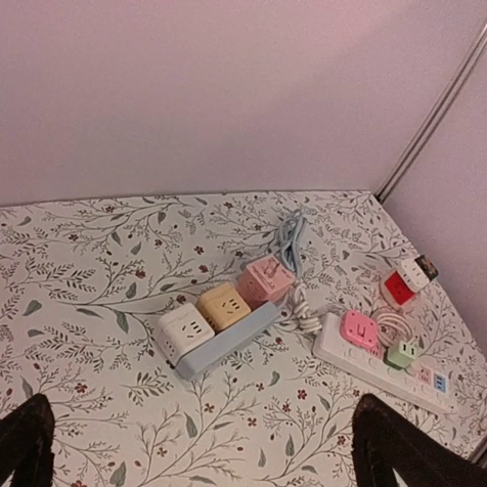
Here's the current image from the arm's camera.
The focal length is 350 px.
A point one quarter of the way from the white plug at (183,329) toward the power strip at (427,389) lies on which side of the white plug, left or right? right
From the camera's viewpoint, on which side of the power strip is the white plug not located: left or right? right
